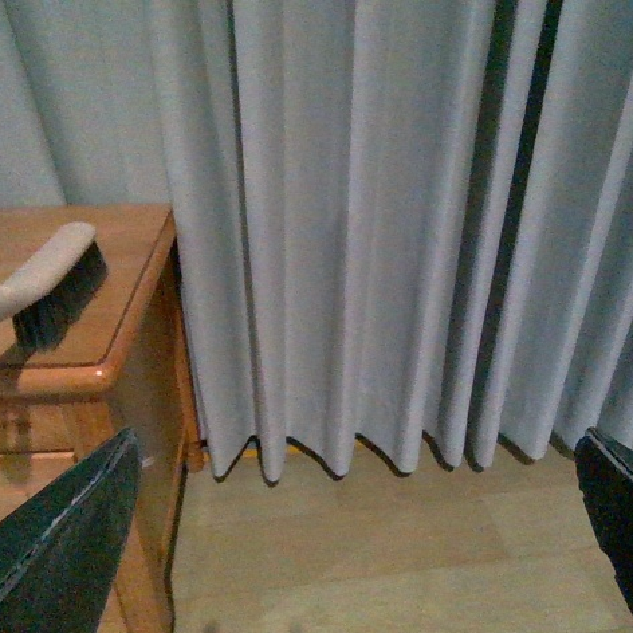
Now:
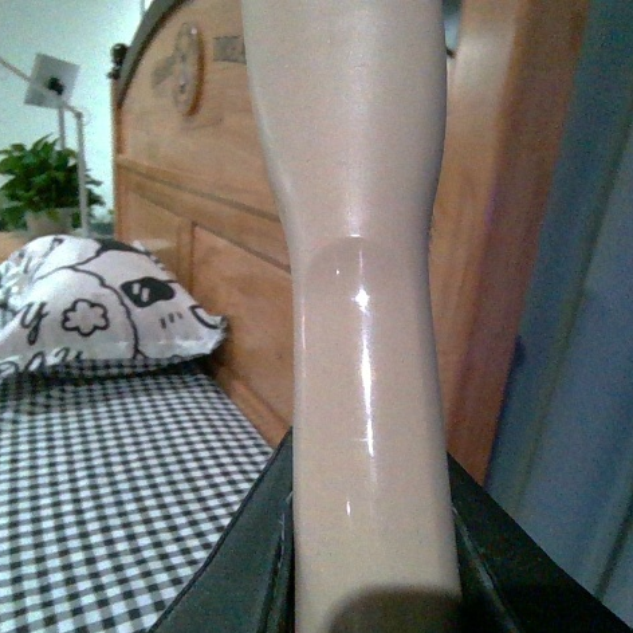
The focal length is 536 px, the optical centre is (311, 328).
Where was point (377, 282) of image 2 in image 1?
moved
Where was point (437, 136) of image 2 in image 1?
moved
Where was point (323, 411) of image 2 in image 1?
moved
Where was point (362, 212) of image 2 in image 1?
moved
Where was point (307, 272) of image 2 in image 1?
moved
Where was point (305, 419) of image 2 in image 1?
moved
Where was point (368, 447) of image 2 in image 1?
moved
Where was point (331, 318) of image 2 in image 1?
moved
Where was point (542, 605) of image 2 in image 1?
on the gripper
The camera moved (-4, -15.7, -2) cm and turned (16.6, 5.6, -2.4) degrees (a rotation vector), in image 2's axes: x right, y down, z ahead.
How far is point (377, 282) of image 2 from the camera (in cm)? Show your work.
Match in image 1: it moved, so can't triangulate
Depth ≈ 8.7 cm
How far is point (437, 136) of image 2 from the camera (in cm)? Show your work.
Match in image 1: it moved, so can't triangulate
Depth ≈ 10.1 cm
